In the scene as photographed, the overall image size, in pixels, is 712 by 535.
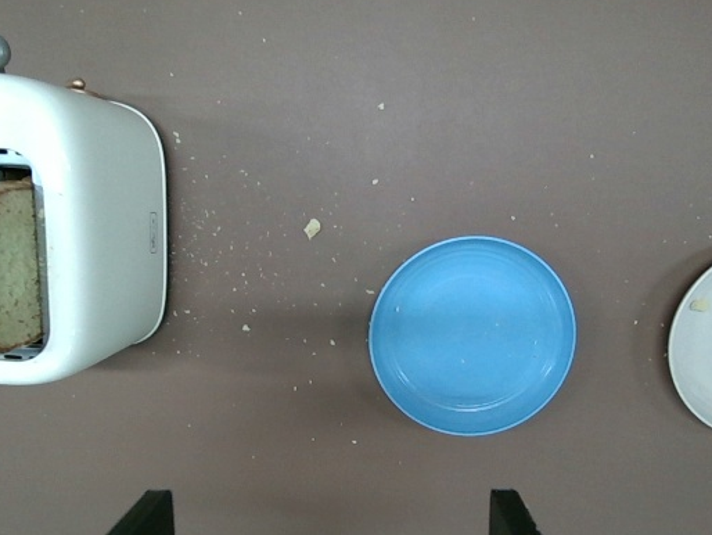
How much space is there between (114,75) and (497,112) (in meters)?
0.363

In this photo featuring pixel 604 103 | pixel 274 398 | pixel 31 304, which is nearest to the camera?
pixel 31 304

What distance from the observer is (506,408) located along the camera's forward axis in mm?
531

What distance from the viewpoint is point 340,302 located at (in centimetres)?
53.7

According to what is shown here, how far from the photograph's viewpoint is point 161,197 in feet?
1.662

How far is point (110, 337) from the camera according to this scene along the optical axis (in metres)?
0.435

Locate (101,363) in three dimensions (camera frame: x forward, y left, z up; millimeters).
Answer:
(557, 265, -101)

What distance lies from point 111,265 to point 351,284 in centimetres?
21.8

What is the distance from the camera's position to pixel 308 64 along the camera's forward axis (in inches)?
20.06

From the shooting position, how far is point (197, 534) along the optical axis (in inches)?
22.74

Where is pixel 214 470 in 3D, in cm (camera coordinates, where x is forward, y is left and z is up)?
(56.7, 15.3, -21.8)

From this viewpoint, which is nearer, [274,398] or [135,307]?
[135,307]

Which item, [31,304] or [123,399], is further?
[123,399]

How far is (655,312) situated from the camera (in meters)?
0.521

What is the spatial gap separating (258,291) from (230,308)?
34mm

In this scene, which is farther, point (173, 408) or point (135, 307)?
point (173, 408)

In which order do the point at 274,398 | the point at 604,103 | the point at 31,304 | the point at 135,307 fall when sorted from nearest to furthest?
the point at 31,304, the point at 135,307, the point at 604,103, the point at 274,398

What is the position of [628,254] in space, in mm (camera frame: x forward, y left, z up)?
(516, -265, 13)

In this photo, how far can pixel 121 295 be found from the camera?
1.442 feet

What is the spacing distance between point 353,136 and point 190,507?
430 millimetres

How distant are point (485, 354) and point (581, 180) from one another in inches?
7.49

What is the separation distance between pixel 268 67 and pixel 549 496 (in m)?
0.519

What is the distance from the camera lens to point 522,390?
53.0cm
